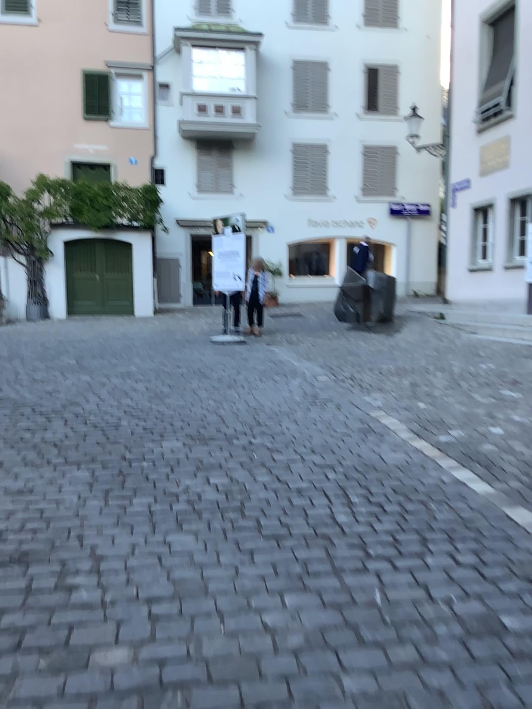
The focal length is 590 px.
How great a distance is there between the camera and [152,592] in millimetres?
2385

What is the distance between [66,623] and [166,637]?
0.39 m

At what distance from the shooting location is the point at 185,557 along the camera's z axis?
2686 mm

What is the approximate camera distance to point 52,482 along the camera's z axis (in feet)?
11.8

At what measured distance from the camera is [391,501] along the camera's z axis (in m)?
3.37

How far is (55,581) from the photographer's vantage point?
2.46 m

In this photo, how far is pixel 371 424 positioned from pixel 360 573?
2474 mm

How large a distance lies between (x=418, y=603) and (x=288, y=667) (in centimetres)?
67

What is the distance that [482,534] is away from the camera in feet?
9.80

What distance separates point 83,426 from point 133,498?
1.64 metres

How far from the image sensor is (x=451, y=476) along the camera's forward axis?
379 cm

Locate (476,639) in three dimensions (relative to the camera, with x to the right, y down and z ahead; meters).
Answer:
(0.77, 1.07, 2.14)

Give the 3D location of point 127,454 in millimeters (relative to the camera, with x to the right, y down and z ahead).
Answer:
(-965, 755, 4125)

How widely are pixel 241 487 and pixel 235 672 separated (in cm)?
163

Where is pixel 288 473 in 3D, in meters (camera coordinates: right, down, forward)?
(0.15, 0.82, 3.79)

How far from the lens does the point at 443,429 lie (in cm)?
481

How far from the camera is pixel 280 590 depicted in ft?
7.97
